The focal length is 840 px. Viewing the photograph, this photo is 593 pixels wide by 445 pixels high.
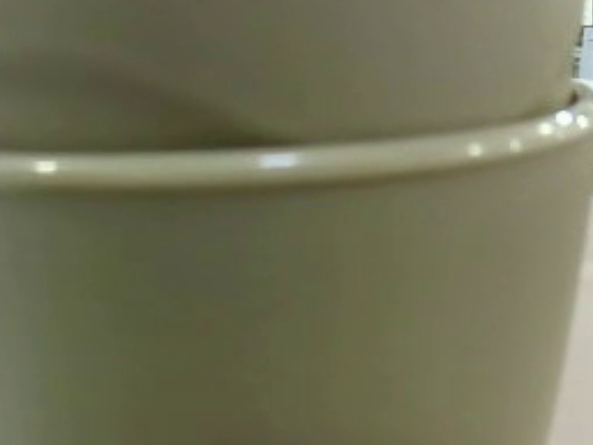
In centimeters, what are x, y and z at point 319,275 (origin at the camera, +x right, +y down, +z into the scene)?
(0.2, 0.4, 6.0)

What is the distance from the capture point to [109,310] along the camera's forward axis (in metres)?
0.06

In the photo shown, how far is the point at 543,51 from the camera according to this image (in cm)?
6.5

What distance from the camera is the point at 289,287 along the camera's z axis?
0.196ft

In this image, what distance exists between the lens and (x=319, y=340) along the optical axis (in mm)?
62

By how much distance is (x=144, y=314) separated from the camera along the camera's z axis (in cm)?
6.0

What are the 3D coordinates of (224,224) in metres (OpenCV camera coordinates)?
(-0.005, 0.000, 0.058)

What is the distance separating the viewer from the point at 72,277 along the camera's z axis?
6.0cm

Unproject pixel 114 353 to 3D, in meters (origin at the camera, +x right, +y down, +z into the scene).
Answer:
(-0.014, 0.010, 0.062)

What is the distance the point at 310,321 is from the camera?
0.200 ft

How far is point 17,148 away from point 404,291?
0.102ft

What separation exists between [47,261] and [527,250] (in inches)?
1.52

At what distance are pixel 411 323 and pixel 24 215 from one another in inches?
1.21

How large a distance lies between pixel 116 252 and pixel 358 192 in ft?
0.06

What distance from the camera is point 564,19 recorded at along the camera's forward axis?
6.6cm

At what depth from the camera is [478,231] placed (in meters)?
0.06
